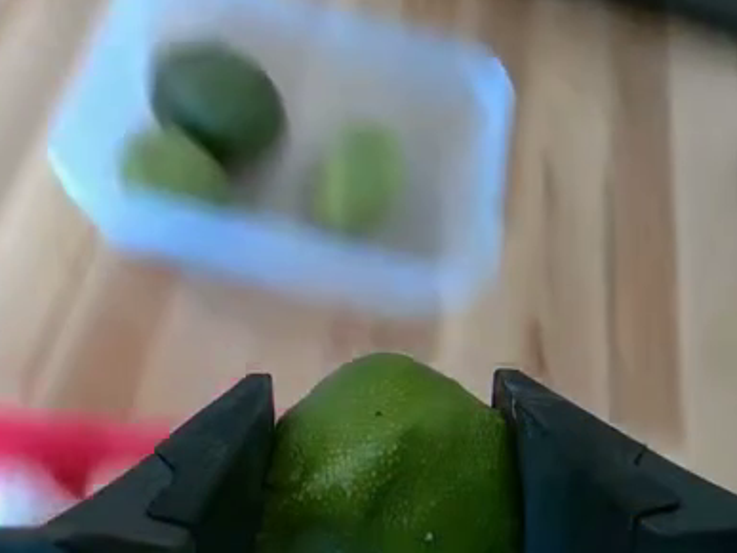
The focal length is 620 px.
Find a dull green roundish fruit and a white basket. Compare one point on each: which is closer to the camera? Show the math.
Dull green roundish fruit: at (357, 187), depth ≈ 30.5 cm
White basket: at (357, 67), depth ≈ 34.9 cm
Depths: 30.5 < 34.9
Closer: dull green roundish fruit
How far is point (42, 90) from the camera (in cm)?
32.5
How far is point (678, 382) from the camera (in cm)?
31.7
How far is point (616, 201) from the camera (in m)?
0.356
